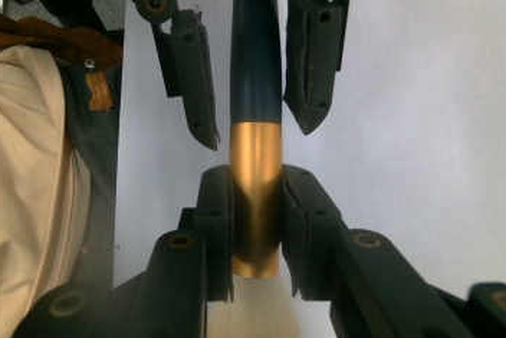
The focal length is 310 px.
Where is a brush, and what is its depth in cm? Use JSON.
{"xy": [255, 320], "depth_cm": 15.1}
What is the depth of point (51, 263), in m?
0.229
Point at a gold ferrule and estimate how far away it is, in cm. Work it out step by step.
Location: (255, 147)
Edge pixels: (255, 122), (255, 276)
Size in the image = 276 - 122 = 154 px
Actual size: about 4.0 cm
Distance from the camera = focal length * actual size / size in the image = 310 * 4.0 / 154 = 8.1 cm
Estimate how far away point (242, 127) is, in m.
0.083
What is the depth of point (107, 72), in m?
0.297
